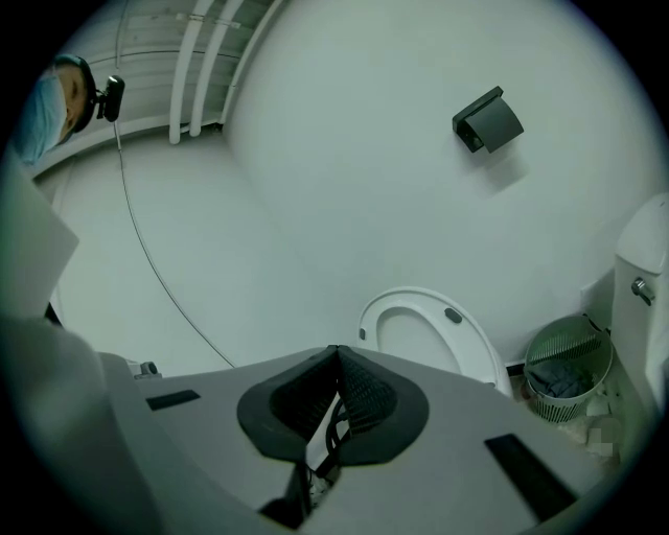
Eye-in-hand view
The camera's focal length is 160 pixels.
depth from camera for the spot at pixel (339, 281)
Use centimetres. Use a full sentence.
Looking through the camera, the spot at pixel (339, 281) is about 92.0cm away.

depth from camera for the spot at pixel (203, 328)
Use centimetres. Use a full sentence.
Looking through the camera, the spot at pixel (203, 328) is about 58.3cm away.

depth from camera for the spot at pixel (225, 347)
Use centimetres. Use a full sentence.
Looking through the camera, the spot at pixel (225, 347) is about 61.0cm away.

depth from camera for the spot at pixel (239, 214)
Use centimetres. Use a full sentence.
Looking through the camera, the spot at pixel (239, 214) is about 91.4cm away.

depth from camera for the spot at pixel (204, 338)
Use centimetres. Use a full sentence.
Looking through the camera, the spot at pixel (204, 338) is about 56.9cm away.

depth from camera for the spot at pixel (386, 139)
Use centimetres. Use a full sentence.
Looking through the camera, the spot at pixel (386, 139) is about 46.6cm away.

